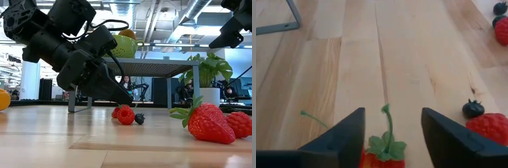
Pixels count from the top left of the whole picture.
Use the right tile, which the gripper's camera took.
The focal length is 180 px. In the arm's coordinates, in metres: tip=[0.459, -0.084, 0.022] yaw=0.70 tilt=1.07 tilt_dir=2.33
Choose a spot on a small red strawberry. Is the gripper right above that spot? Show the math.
Small red strawberry: pixel (382, 161)
Going straight down, the gripper lands at: (398, 135)
Gap right in the image ≈ -0.012 m
Gap up in the image ≈ -0.023 m
Image right, in the arm's axes = (cos(yaw), sin(yaw)) = (cos(0.70), sin(0.70)) = (0.765, 0.644)
Image up, in the arm's axes = (-sin(yaw), cos(yaw)) = (-0.644, 0.765)
Move = gap right × image right + gap up × image up = -0.012 × (0.765, 0.644) + (-0.023) × (-0.644, 0.765) = (0.006, -0.025) m
Goal = tip + move = (0.459, -0.084) + (0.006, -0.025) = (0.465, -0.109) m
Length of the move = √(0.006² + (-0.025)²) = 0.026 m
Lined up (within 0.02 m)? 0.026 ≥ 0.02, so no
